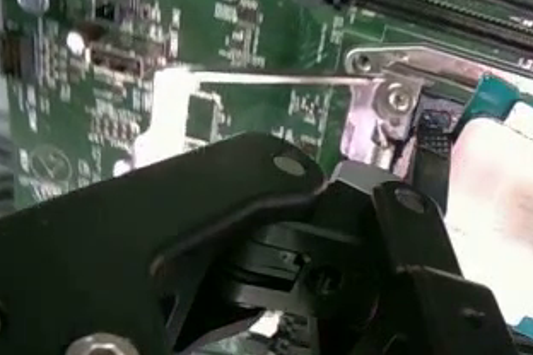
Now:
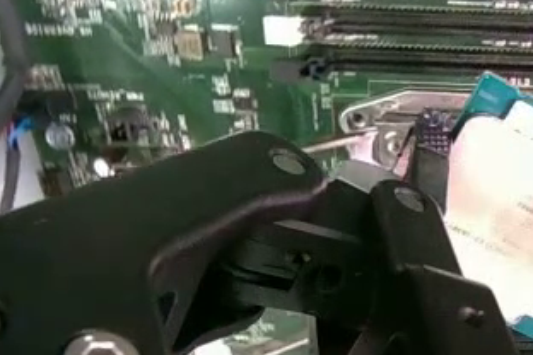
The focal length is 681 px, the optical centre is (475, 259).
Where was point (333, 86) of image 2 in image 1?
[348, 22]
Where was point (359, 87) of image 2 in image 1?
[374, 30]
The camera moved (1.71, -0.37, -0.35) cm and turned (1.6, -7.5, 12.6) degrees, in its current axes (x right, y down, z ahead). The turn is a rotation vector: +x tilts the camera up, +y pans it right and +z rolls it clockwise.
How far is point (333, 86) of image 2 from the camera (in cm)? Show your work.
Same point in image 1: (348, 22)
Lens distortion: small
Corrected for the turn = (348, 22) rotated by (-1.6, 7.5, -12.6) degrees = (394, 70)
Shift in x = 394 − 333 = 61 px
Pixels from centre = 394 − 475 = -81 px
Depth = (focal length × move right − pixels from centre × move ahead) ÷ shift = (681 × 1.71 − (-81) × (-0.35)) ÷ 61 = (1164.51 − 28.35) ÷ 61 = 1136.16 ÷ 61 = 18.6 cm
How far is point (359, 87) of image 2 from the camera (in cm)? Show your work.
Same point in image 1: (374, 30)
Lens distortion: small
Corrected for the turn = (374, 30) rotated by (-1.6, 7.5, -12.6) degrees = (419, 71)
Shift in x = 419 − 359 = 60 px
Pixels from centre = 419 − 475 = -56 px
Depth = (focal length × move right − pixels from centre × move ahead) ÷ shift = (681 × 1.71 − (-56) × (-0.35)) ÷ 60 = (1164.51 − 19.6) ÷ 60 = 1144.91 ÷ 60 = 19.1 cm
